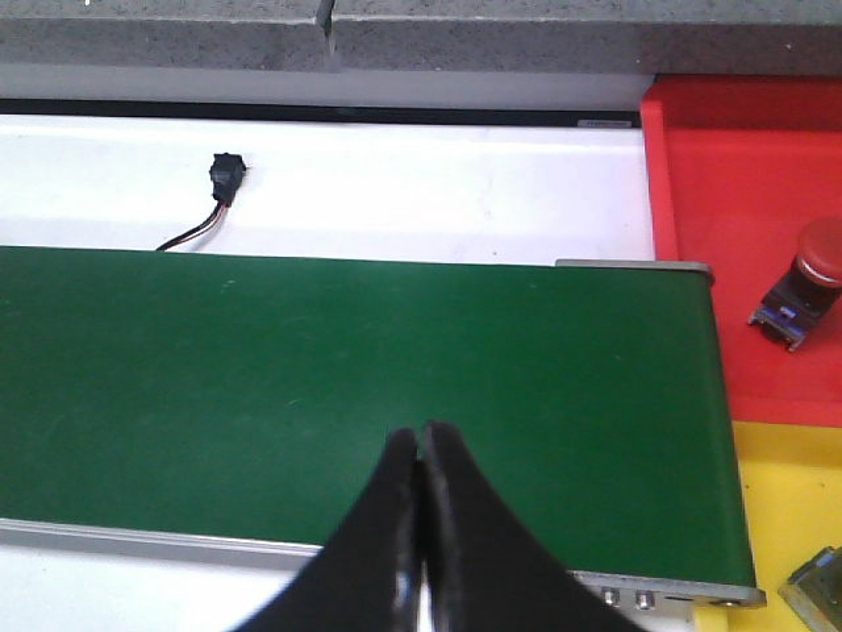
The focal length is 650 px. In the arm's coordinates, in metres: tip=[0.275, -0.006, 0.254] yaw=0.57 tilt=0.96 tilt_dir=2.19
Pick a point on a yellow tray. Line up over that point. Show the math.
Yellow tray: at (791, 464)
Going straight down, the gripper lands at: (462, 626)
Gap right in the image ≈ 0.171 m
Gap up in the image ≈ 0.081 m
Image right, in the arm's axes = (cos(yaw), sin(yaw)) = (cos(0.57), sin(0.57)) = (0.842, 0.540)
Image up, in the arm's axes = (-sin(yaw), cos(yaw)) = (-0.540, 0.842)
Move = gap right · image right + gap up · image up = 0.171 · (0.842, 0.540) + 0.081 · (-0.540, 0.842) = (0.100, 0.161) m
Goal = tip + move = (0.275, -0.006) + (0.100, 0.161) = (0.375, 0.155) m
Length of the move = √(0.100² + 0.161²) = 0.190 m
Lined up before moving (within 0.02 m)? 0.190 ≥ 0.02, so no
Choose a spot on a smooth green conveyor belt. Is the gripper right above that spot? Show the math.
Smooth green conveyor belt: at (188, 394)
Going straight down, the gripper lands at: (462, 626)
Gap right in the image ≈ -0.127 m
Gap up in the image ≈ 0.103 m
Image right, in the arm's axes = (cos(yaw), sin(yaw)) = (cos(0.57), sin(0.57)) = (0.842, 0.540)
Image up, in the arm's axes = (-sin(yaw), cos(yaw)) = (-0.540, 0.842)
Move = gap right · image right + gap up · image up = -0.127 · (0.842, 0.540) + 0.103 · (-0.540, 0.842) = (-0.163, 0.018) m
Goal = tip + move = (0.275, -0.006) + (-0.163, 0.018) = (0.112, 0.012) m
Length of the move = √((-0.163)² + 0.018²) = 0.164 m
Lined up (within 0.02 m)? 0.164 ≥ 0.02, so no
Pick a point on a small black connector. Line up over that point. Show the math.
Small black connector: at (229, 167)
Going straight down, the gripper lands at: (462, 626)
Gap right in the image ≈ -0.155 m
Gap up in the image ≈ 0.307 m
Image right, in the arm's axes = (cos(yaw), sin(yaw)) = (cos(0.57), sin(0.57)) = (0.842, 0.540)
Image up, in the arm's axes = (-sin(yaw), cos(yaw)) = (-0.540, 0.842)
Move = gap right · image right + gap up · image up = -0.155 · (0.842, 0.540) + 0.307 · (-0.540, 0.842) = (-0.296, 0.175) m
Goal = tip + move = (0.275, -0.006) + (-0.296, 0.175) = (-0.021, 0.169) m
Length of the move = √((-0.296)² + 0.175²) = 0.344 m
Lined up before moving (within 0.02 m)? 0.344 ≥ 0.02, so no
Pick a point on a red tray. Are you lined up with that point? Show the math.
Red tray: at (743, 150)
Going straight down, the gripper lands at: (462, 626)
Gap right in the image ≈ 0.205 m
Gap up in the image ≈ 0.298 m
Image right, in the arm's axes = (cos(yaw), sin(yaw)) = (cos(0.57), sin(0.57)) = (0.842, 0.540)
Image up, in the arm's axes = (-sin(yaw), cos(yaw)) = (-0.540, 0.842)
Move = gap right · image right + gap up · image up = 0.205 · (0.842, 0.540) + 0.298 · (-0.540, 0.842) = (0.012, 0.362) m
Goal = tip + move = (0.275, -0.006) + (0.012, 0.362) = (0.287, 0.356) m
Length of the move = √(0.012² + 0.362²) = 0.362 m
Lined up (within 0.02 m)? 0.362 ≥ 0.02, so no
